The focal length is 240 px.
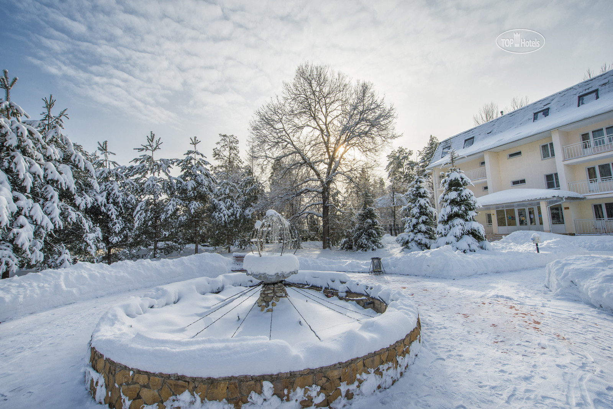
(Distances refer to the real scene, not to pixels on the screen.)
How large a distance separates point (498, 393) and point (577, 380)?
959 millimetres

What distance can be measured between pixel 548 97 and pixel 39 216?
30235 mm

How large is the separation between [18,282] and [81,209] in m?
5.93

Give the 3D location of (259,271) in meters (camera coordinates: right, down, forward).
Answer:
(-0.89, 1.28, 4.67)

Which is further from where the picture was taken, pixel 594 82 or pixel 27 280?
pixel 594 82

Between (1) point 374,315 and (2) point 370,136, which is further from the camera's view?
(2) point 370,136

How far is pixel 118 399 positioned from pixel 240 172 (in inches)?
913

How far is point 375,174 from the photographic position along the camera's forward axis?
17.8 m

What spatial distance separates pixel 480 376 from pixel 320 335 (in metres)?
2.06

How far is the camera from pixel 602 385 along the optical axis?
261 centimetres

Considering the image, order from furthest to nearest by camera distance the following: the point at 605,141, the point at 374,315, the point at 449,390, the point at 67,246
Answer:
the point at 605,141, the point at 67,246, the point at 374,315, the point at 449,390

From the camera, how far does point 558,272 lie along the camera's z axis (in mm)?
5715

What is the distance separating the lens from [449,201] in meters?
12.4

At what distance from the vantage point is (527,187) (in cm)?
1789

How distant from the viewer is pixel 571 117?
49.3 ft

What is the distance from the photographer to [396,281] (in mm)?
7895

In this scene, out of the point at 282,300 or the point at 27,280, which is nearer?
the point at 282,300

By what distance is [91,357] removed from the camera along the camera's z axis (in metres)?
3.03

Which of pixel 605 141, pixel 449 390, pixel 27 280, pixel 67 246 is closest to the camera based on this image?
pixel 449 390

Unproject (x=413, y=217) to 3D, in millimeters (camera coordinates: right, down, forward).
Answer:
(7022, 842, 16062)

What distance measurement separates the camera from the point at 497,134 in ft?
65.5

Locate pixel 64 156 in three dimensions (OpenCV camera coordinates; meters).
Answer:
(-11.08, -2.18, 11.20)

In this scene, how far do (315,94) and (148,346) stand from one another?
17.2 m
